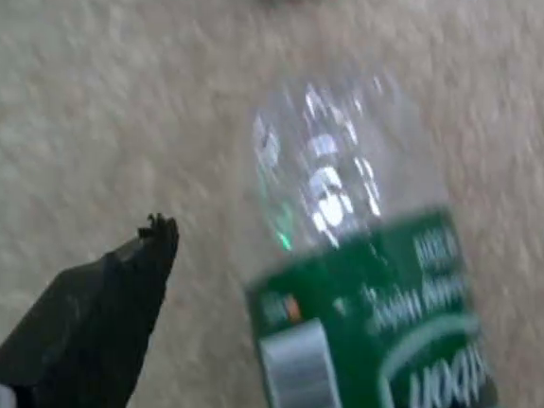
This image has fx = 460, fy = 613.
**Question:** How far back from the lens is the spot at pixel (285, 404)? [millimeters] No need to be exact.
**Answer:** 101 mm.

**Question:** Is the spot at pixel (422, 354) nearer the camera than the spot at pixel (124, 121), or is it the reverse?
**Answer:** The spot at pixel (422, 354).

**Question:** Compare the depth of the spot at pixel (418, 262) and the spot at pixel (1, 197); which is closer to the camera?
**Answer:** The spot at pixel (418, 262).

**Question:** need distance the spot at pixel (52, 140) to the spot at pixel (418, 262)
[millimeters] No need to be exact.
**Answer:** 132 mm.

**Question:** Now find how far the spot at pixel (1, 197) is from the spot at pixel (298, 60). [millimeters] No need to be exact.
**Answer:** 109 mm.

